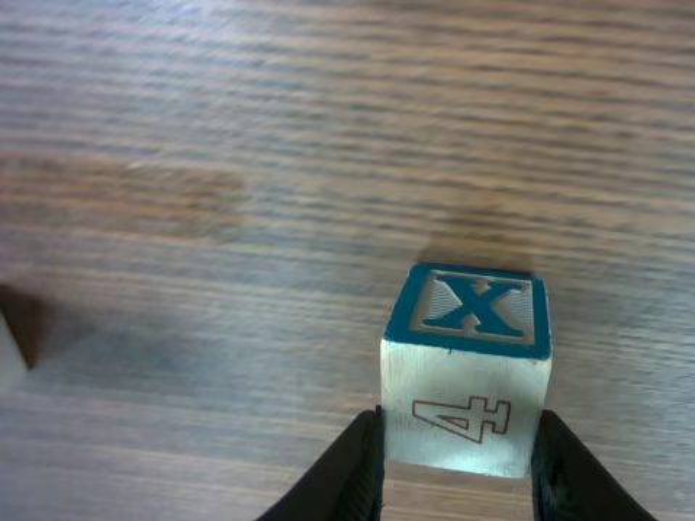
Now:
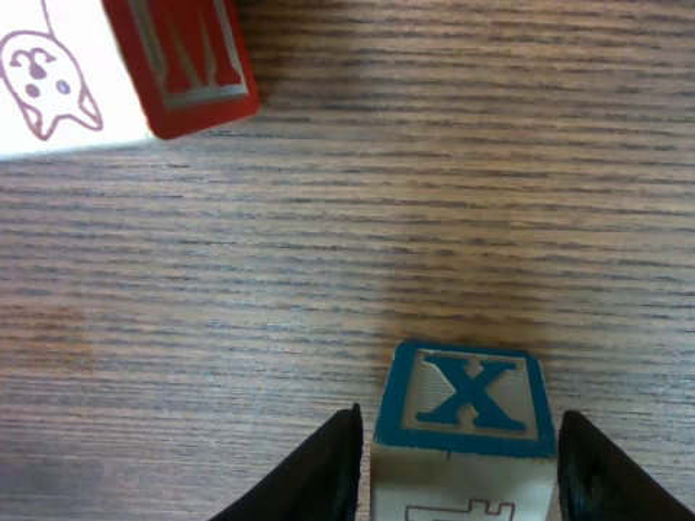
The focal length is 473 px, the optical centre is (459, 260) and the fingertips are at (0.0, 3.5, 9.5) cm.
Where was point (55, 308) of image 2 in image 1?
[214, 174]
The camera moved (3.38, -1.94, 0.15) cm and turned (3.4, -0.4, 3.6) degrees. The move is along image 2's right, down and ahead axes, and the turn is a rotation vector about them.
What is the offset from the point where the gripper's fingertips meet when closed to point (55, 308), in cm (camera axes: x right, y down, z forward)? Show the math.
Same point in image 1: (214, 174)
Lens distortion: small
With the camera's turn undone = (214, 174) rotated by (-3.4, 0.4, -3.6) degrees = (216, 218)
Shift in x = 216 - 55 = 161 px
Pixels from centre = 216 - 459 = -243 px
Depth = (focal length * move right - pixels from centre * move ahead) / shift = (473 * 3.38 - (-243) * 0.15) / 161 = (1598.74 - (-36.45)) / 161 = 1635.19 / 161 = 10.2 cm
Right of the camera = (x - centre x) * depth / focal length = (55 - 459) * 10.2 / 473 = -8.7 cm
Down from the camera = (y - centre y) * depth / focal length = (308 - 260) * 10.2 / 473 = 1.0 cm
From the fingertips = (right, down, depth) - fingertips = (-8.7, 1.0, 10.2) - (0.0, 3.5, 9.5) = (-8.7, -2.5, 0.7) cm
Is that point where the fingertips would close? no
